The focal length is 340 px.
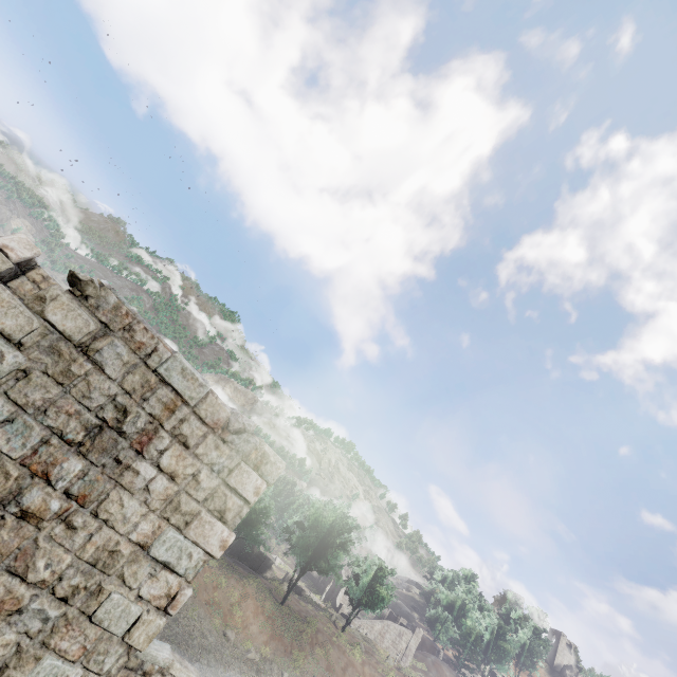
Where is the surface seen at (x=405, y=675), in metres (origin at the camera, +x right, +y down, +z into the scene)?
(8.38, 42.05, 42.25)

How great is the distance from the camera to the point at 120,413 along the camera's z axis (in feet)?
14.7

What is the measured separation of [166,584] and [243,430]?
7.49 ft

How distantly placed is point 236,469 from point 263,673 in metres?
37.3

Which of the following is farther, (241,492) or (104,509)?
(241,492)

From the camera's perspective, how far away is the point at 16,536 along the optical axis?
3.85 m

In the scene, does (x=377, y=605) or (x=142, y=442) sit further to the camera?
(x=377, y=605)

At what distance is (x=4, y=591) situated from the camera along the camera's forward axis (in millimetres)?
3775

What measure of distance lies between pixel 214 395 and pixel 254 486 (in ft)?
5.41

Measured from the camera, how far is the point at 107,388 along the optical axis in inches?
174

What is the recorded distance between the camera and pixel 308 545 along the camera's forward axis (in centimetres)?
3981

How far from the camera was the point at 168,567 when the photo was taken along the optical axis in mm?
4738

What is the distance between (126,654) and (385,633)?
60.9 meters

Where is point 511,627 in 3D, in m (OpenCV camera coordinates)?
(38.61, 64.58, 75.56)

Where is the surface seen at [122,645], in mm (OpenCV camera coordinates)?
(-2823, 4011, 4418)

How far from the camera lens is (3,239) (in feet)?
22.4

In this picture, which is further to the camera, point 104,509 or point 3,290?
point 104,509

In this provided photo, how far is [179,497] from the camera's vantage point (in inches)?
193

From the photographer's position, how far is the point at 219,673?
26.2 meters

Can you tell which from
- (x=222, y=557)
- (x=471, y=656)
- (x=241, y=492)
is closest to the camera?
(x=241, y=492)

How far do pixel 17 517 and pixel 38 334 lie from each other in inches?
82.5

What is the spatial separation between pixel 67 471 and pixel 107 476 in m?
0.44

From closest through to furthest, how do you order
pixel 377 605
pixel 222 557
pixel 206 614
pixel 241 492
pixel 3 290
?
pixel 3 290, pixel 241 492, pixel 206 614, pixel 222 557, pixel 377 605
